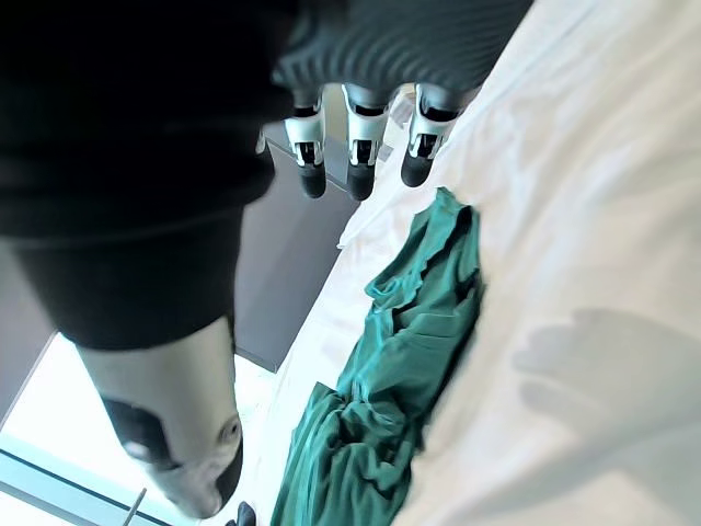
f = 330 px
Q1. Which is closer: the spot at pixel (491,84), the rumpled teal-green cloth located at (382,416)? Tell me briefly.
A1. Going with the rumpled teal-green cloth located at (382,416).

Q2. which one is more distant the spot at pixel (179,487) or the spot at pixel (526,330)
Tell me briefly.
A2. The spot at pixel (526,330) is the farther one.

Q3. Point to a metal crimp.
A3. I don't see a metal crimp.

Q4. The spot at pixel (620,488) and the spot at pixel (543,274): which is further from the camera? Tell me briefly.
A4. The spot at pixel (543,274) is further.

